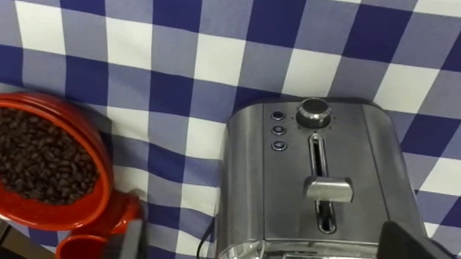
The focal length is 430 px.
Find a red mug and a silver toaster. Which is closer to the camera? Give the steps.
Red mug: at (81, 247), depth ≈ 48.9 cm
Silver toaster: at (317, 183), depth ≈ 27.5 cm
Comparison: 27.5 < 48.9
Closer to the camera: silver toaster
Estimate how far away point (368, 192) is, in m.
0.298
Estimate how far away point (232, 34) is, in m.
0.361
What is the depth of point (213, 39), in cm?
36.7
